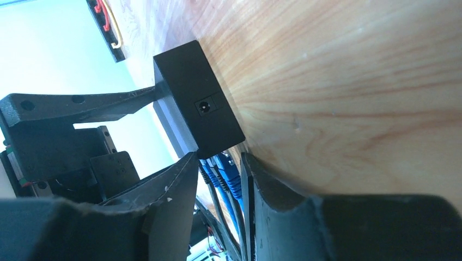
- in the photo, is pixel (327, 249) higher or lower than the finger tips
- In the photo, pixel (327, 249) appears lower than the finger tips.
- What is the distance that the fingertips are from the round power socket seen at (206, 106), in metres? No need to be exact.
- I estimate 0.04m.
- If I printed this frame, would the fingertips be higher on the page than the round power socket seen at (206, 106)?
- No.
